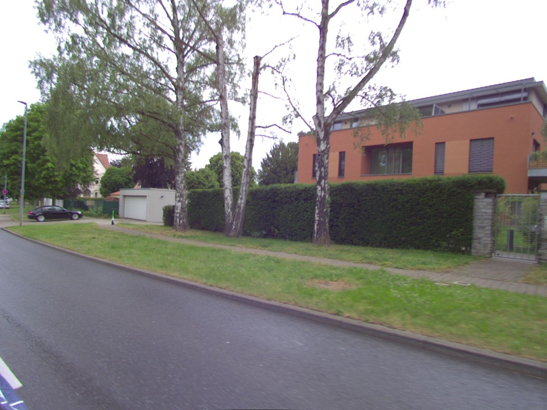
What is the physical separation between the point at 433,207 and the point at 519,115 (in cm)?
1396

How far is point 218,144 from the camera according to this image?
15736 mm

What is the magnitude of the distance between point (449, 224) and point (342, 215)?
4.04 m

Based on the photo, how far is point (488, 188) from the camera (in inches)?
450

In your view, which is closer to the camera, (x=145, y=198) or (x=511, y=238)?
(x=511, y=238)

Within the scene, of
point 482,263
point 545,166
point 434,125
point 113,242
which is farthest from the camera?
point 434,125

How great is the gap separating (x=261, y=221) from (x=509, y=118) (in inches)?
655

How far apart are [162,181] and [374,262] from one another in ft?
185

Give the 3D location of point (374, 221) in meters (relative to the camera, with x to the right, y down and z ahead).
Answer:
(3.93, 0.63, 13.54)

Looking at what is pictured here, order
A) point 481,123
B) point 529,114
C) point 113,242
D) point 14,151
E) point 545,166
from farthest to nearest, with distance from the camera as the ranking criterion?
point 14,151 > point 481,123 > point 529,114 > point 545,166 > point 113,242

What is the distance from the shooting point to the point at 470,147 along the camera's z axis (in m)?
23.1

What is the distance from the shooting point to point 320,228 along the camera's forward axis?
42.5ft

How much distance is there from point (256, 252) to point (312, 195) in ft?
18.3

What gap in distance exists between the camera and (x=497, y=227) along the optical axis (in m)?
11.2

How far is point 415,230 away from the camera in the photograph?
12562 mm

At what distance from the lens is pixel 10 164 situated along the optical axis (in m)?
30.3

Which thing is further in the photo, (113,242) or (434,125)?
(434,125)

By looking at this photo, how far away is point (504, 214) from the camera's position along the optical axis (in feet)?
36.8

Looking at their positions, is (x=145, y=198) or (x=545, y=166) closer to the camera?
(x=545, y=166)

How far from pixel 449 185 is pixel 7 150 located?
36.4 metres

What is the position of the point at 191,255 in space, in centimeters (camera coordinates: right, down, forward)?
(-232, 140, 956)

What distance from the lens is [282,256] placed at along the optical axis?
10.2m

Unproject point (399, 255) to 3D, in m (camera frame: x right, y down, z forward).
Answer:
(3.92, 1.53, 10.84)
